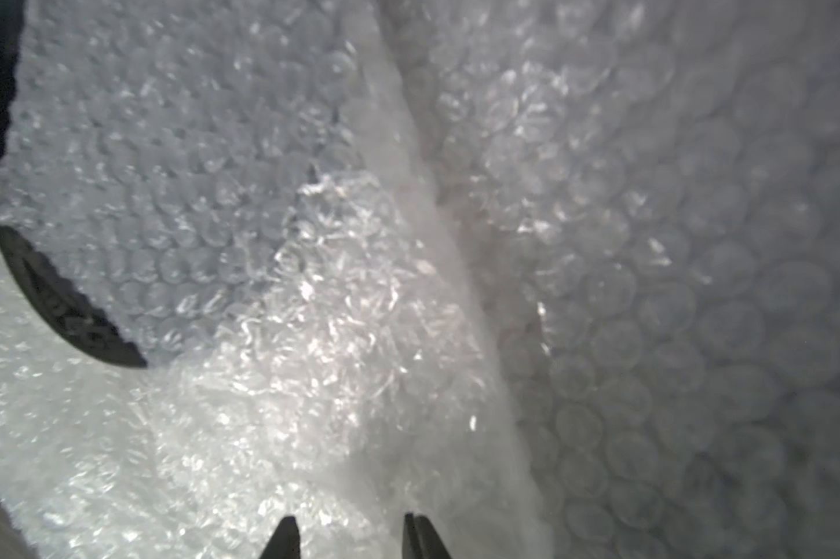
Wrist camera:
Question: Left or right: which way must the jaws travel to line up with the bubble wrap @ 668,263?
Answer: Aligning the TCP with the bubble wrap @ 668,263 requires a shift to the right.

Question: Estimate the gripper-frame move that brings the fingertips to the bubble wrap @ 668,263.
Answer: In the tool frame, the offset from the fingertips to the bubble wrap @ 668,263 is 5.7 cm right, 6.2 cm up and 0.9 cm forward.

